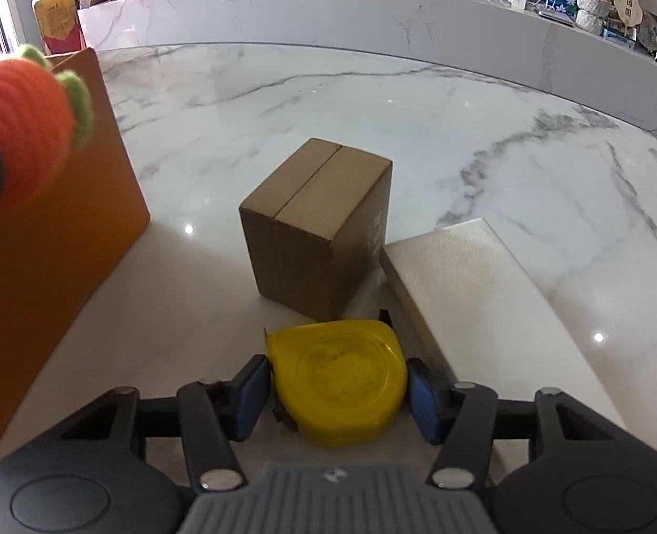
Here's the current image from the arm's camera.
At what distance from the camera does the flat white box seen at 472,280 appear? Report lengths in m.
0.162

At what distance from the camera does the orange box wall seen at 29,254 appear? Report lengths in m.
0.145

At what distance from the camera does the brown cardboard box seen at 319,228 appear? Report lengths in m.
0.142

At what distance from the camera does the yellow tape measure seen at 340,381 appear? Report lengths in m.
0.124

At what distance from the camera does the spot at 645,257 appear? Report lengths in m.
0.207

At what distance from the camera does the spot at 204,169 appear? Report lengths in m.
0.263

